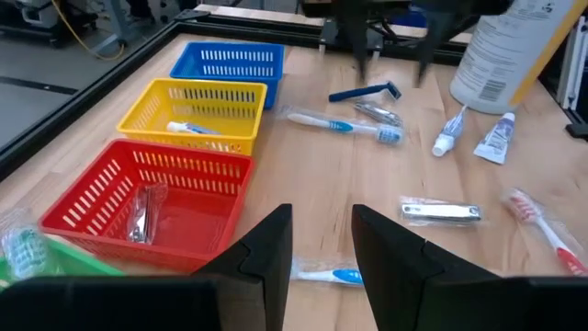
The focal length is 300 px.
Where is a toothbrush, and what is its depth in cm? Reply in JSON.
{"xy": [387, 133], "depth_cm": 39.9}
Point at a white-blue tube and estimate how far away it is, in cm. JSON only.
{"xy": [452, 131], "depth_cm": 39.8}
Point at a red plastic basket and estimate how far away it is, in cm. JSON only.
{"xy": [205, 175], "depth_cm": 31.4}
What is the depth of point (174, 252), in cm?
22.4
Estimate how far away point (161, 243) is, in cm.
28.3
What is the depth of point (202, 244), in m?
0.28
